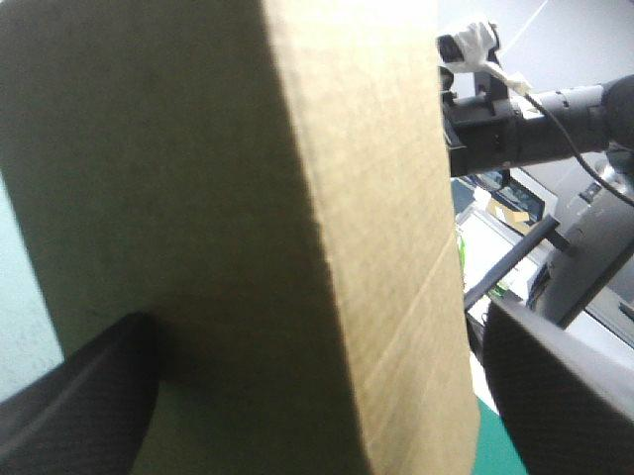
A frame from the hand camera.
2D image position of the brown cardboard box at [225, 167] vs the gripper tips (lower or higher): higher
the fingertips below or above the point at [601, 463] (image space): above
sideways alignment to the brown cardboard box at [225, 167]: 1.8 cm left
